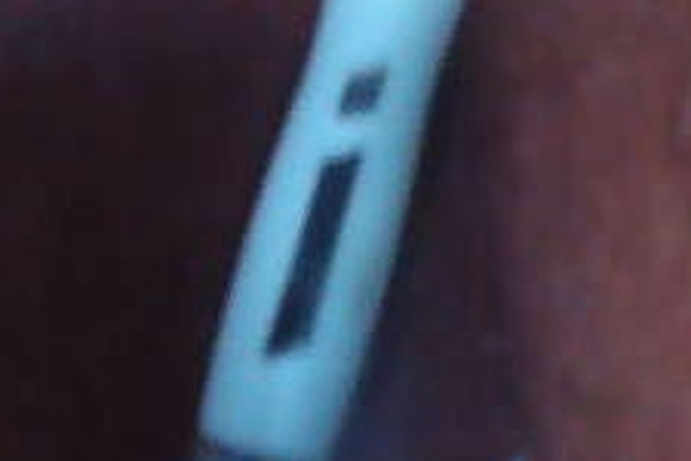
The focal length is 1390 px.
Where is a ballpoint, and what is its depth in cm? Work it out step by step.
Pixel: (324, 238)
Edge pixels: (222, 313), (363, 355)
Apparent size = sqrt((363 - 222)^2 + (355 - 313)^2) = 147 px
True size: about 1.1 cm
Distance = focal length * true size / apparent size = 1390 * 1.1 / 147 = 10.4 cm
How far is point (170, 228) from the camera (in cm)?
11.1
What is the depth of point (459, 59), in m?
0.115
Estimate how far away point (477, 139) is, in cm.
11.5
